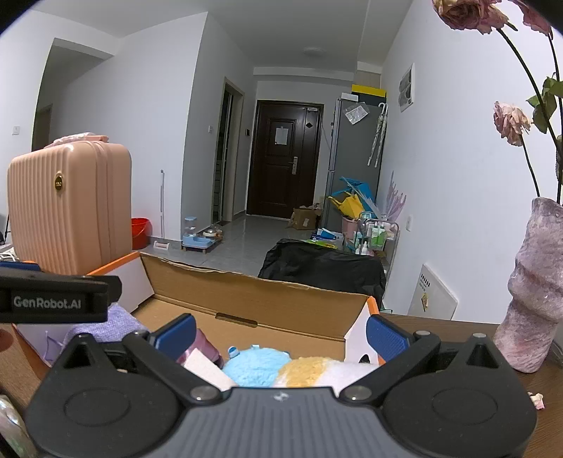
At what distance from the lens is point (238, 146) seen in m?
3.858

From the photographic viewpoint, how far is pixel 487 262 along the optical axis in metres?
0.659

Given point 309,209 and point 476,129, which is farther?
point 309,209

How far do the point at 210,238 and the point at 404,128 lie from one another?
2.268 m

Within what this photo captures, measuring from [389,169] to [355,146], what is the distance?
571 mm

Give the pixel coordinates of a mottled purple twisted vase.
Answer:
(535, 307)

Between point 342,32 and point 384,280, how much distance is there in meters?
3.004

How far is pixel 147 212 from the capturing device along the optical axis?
8.643ft

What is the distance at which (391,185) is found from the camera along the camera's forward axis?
206.3cm

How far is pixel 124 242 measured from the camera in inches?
16.28

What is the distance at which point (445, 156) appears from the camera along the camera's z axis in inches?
40.40

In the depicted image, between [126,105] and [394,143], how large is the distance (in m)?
2.901

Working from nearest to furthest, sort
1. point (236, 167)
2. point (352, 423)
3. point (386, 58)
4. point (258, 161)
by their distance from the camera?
point (352, 423) → point (386, 58) → point (236, 167) → point (258, 161)

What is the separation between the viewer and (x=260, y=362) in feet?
0.683

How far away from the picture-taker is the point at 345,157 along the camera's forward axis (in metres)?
2.600

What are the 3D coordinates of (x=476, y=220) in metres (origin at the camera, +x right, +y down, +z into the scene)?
(0.698, -0.122, 0.747)

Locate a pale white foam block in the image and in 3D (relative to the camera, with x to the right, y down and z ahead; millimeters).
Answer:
(208, 368), at (-54, 83, 173)

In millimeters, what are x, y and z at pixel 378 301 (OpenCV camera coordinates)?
(366, 179, 943)

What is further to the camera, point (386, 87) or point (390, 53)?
point (386, 87)
